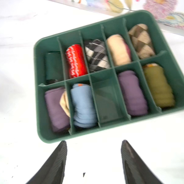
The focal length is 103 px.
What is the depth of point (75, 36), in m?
0.275
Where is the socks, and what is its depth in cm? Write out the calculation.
Position in the image: (83, 105)
Endpoints: (74, 106), (94, 104)
Size in the image = sqrt((94 - 74)^2 + (106 - 104)^2) = 20 px
True size ≈ 4.7 cm
Distance from the camera = focal length * true size / size in the image = 103 * 4.7 / 20 = 24.2 cm
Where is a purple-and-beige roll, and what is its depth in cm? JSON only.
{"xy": [56, 109], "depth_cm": 24.0}
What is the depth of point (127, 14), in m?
0.259
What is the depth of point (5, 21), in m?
0.427
